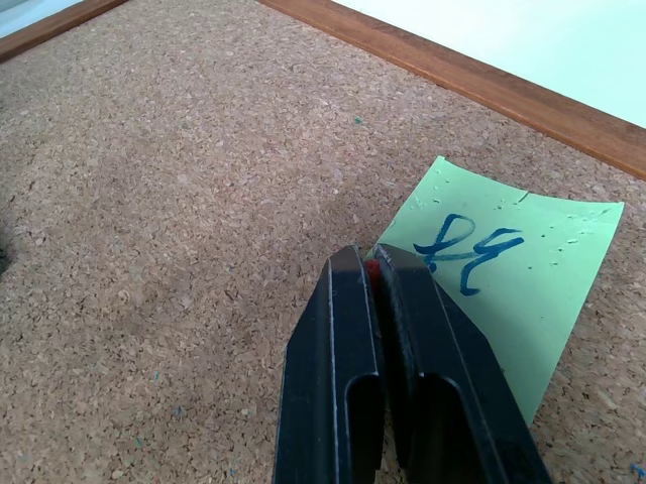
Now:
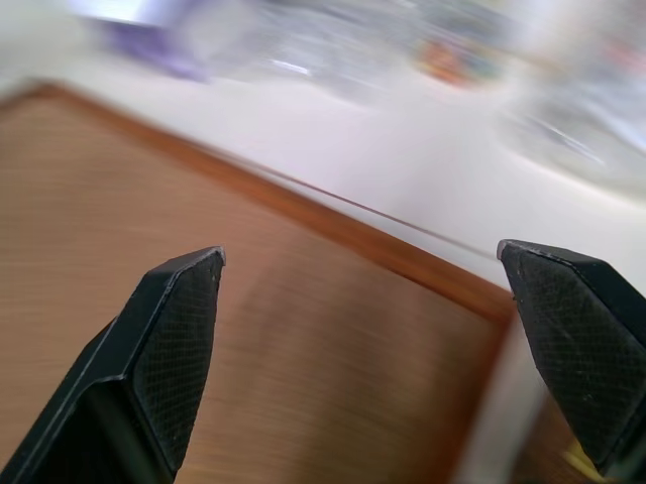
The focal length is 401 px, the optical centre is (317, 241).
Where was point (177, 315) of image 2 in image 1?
on the gripper
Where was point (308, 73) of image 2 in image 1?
out of view
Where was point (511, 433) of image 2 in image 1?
out of view
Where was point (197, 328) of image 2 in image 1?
on the gripper
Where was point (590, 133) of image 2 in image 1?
out of view
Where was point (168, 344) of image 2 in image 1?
on the gripper
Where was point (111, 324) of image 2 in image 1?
on the gripper
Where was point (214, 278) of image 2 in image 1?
on the gripper
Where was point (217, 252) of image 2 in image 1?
on the gripper
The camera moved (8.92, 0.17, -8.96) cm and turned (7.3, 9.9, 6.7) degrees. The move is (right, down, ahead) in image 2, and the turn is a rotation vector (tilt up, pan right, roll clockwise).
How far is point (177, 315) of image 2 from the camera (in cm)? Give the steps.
Same point in image 1: it moves with the camera, so can't triangulate
Estimated depth ≈ 7.2 cm
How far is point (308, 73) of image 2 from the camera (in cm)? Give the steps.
Same point in image 1: out of view, so can't triangulate
Estimated depth ≈ 32.6 cm
